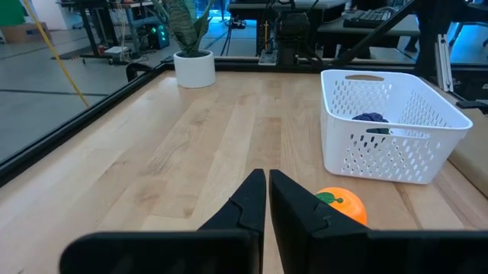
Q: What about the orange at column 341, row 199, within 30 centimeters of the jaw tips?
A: Yep
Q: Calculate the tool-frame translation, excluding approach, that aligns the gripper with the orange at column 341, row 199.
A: Right 7.8 centimeters, down 7.4 centimeters
